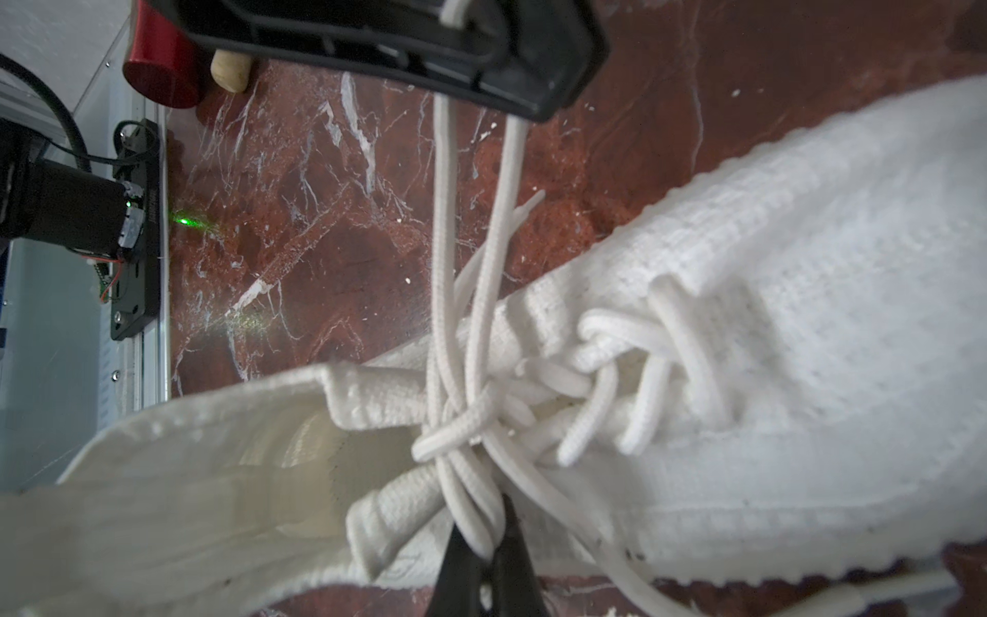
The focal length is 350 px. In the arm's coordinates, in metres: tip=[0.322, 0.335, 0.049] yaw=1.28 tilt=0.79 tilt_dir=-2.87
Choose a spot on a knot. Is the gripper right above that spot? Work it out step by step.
Knot: pixel (454, 428)
Spot straight below the gripper: (477, 509)
Error right in the picture ~ 0.011 m (measured parallel to the ground, though from here the point appears left of the landing spot)
Error up in the picture ~ 0.023 m
Picture right, in the arm's axes = (cos(yaw), sin(yaw)) = (cos(1.28), sin(1.28)) = (0.287, 0.958)
Picture up, in the arm's axes = (-sin(yaw), cos(yaw)) = (-0.958, 0.287)
Move = error right * picture right + error up * picture up = 0.011 * (0.287, 0.958) + 0.023 * (-0.958, 0.287) = (-0.019, 0.017) m
Target = tip + move = (0.322, 0.335) + (-0.019, 0.017) = (0.303, 0.352) m
Length of the move = sqrt((-0.019)**2 + 0.017**2) = 0.025 m
Lined up (within 0.02 m)? 0.025 >= 0.02, so no
